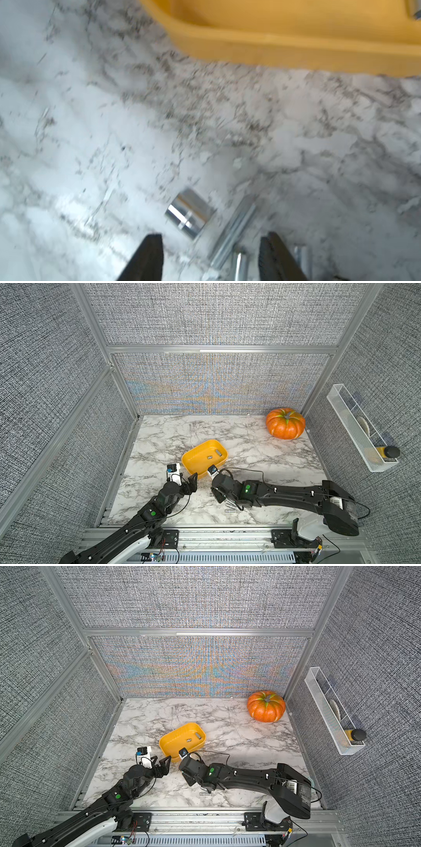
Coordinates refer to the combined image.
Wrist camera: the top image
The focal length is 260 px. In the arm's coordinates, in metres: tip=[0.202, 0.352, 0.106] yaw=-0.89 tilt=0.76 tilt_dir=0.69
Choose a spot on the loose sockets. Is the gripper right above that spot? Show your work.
Loose sockets: at (191, 213)
Going straight down, the gripper lands at: (212, 221)
Gap right in the picture ≈ -0.015 m
Gap up in the picture ≈ 0.003 m
Picture right, in the arm's axes = (cos(yaw), sin(yaw)) = (cos(-0.89), sin(-0.89)) = (0.629, -0.777)
Picture up, in the arm's axes = (-sin(yaw), cos(yaw)) = (0.777, 0.629)
Move = gap right × picture right + gap up × picture up = -0.015 × (0.629, -0.777) + 0.003 × (0.777, 0.629) = (-0.007, 0.014) m
Goal = tip + move = (0.202, 0.352) + (-0.007, 0.014) = (0.195, 0.366) m
Distance to move = √((-0.007)² + 0.014²) = 0.016 m
Lined up (within 0.02 m)? 0.016 < 0.02, so yes
